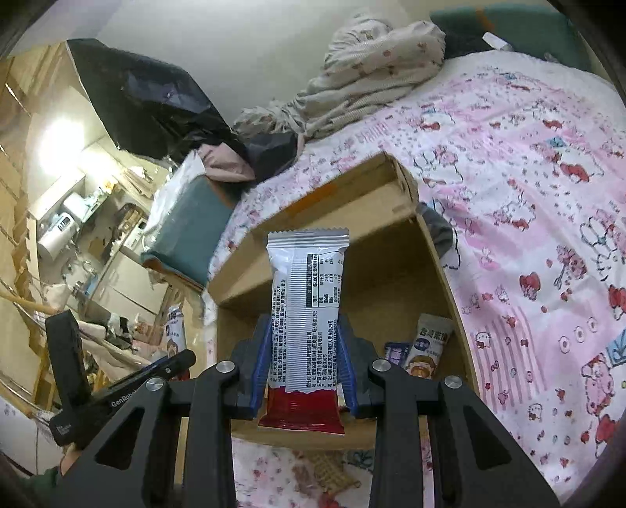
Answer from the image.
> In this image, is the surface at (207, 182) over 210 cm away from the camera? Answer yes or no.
No
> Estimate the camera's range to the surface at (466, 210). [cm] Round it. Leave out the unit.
28
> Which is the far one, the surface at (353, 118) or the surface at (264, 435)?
surface at (353, 118)
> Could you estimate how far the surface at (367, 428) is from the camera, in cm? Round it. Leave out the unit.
17
